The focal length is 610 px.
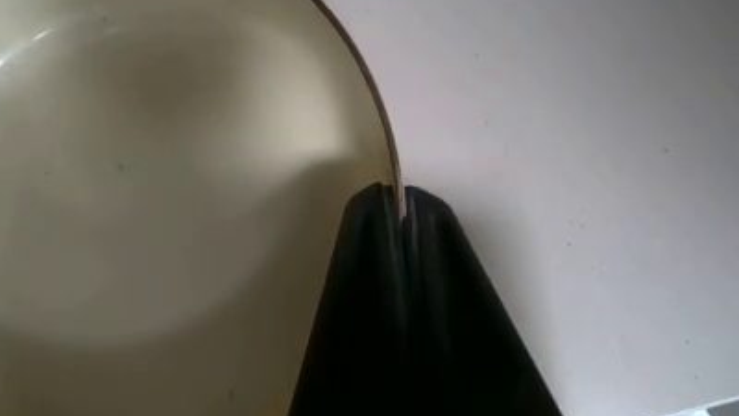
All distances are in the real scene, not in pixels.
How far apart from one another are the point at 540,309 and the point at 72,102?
14.0 cm

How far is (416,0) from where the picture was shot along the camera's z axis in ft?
0.54

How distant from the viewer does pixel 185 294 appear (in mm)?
166

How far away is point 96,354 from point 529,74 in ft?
0.46

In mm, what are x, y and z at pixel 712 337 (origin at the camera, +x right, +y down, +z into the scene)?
(79, 30, 140)

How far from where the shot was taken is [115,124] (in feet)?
0.56

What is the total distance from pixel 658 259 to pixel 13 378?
0.17 meters

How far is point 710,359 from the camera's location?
0.459 feet

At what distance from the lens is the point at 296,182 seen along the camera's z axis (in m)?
0.16

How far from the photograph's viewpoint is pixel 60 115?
0.17 m

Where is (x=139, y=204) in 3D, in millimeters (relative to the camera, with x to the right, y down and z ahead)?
(-65, -1, 169)

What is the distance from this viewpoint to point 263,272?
0.16 m

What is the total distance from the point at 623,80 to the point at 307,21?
0.08m

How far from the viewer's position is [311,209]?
162 mm

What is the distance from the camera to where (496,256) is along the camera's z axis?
15.2 cm

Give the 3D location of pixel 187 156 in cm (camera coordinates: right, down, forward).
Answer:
(-5.1, -1.4, 16.9)

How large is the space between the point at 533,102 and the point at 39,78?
138mm
